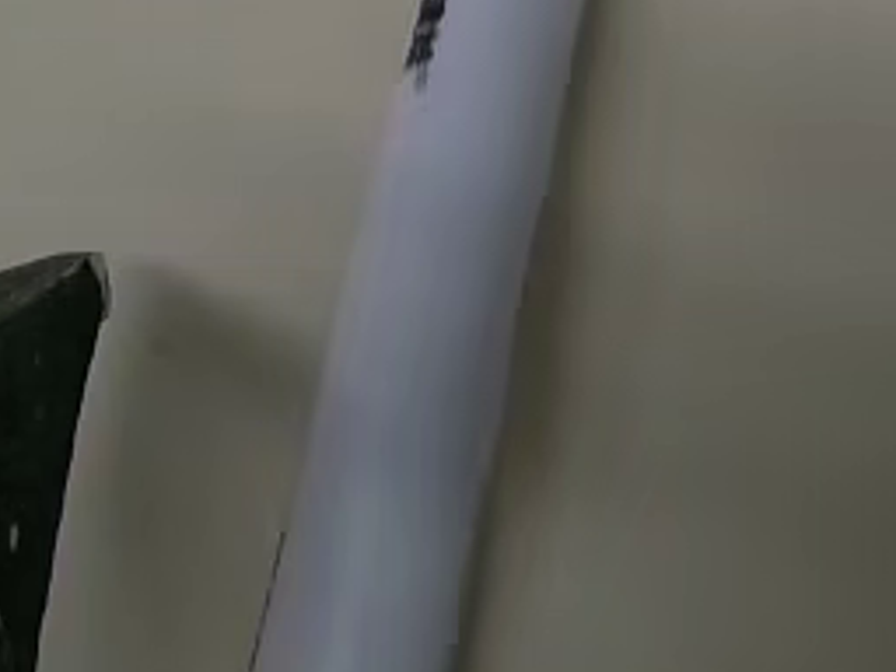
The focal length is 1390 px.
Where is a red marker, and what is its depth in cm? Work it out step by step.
Position in the image: (442, 225)
Edge pixels: (364, 210), (531, 248)
Size in the image = sqrt((531 - 364)^2 + (248 - 210)^2) = 171 px
Real size: about 1.4 cm
Depth = focal length * real size / size in the image = 1390 * 1.4 / 171 = 11.4 cm
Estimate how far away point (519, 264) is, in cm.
10.9
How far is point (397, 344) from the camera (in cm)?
10.5
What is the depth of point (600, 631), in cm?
10.9
